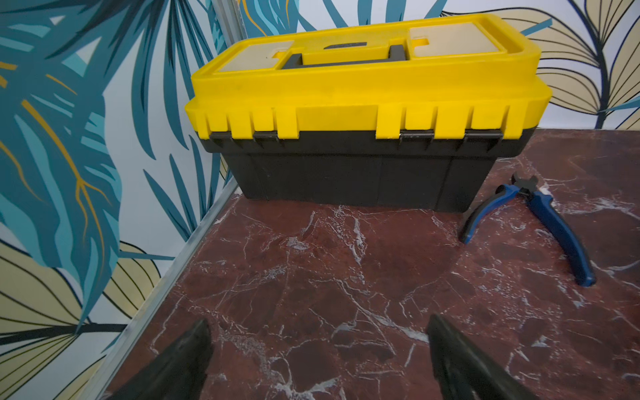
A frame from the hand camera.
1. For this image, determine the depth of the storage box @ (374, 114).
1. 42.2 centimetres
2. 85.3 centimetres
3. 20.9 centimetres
3.
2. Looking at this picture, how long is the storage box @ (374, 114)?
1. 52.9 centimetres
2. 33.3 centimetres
2.
